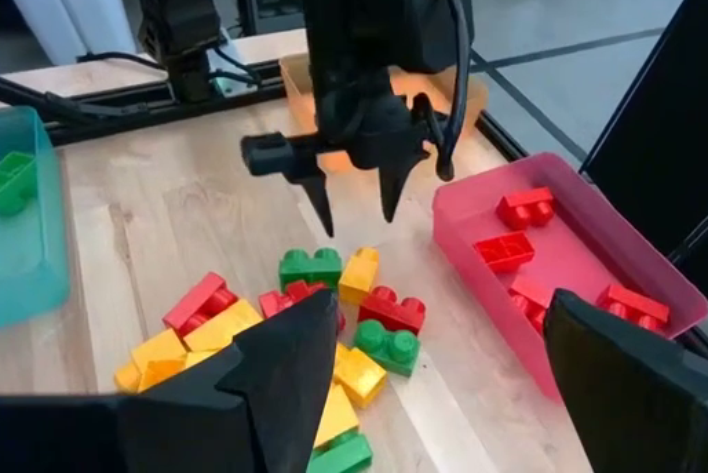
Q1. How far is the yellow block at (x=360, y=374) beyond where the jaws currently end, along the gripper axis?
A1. 22.5 centimetres

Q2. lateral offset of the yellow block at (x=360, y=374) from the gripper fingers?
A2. Left: 4.9 centimetres

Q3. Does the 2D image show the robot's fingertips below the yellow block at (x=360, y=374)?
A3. No

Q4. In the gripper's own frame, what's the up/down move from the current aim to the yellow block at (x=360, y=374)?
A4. Down: 20.2 centimetres

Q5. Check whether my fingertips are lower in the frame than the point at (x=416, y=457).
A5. No

